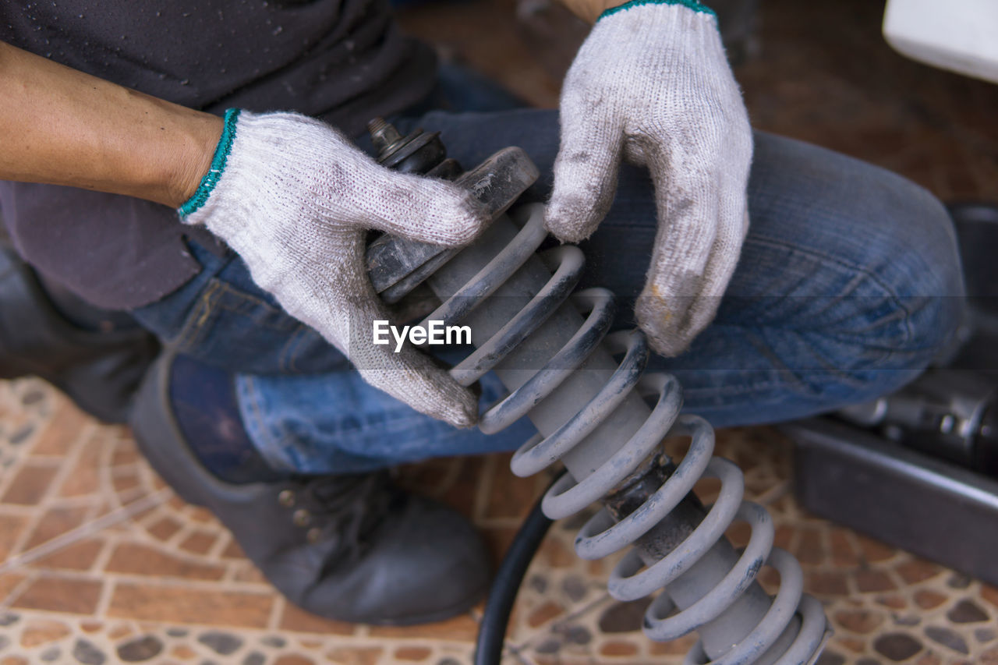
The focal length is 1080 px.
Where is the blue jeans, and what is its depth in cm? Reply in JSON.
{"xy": [758, 355], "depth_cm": 67.7}
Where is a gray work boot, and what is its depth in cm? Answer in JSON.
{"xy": [327, 528], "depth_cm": 74.2}
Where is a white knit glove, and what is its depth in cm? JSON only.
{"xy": [323, 240], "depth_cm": 52.7}
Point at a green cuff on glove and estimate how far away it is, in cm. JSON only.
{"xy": [214, 166], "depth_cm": 53.3}
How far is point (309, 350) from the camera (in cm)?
66.9
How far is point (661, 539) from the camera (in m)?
0.533
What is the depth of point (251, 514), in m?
0.736
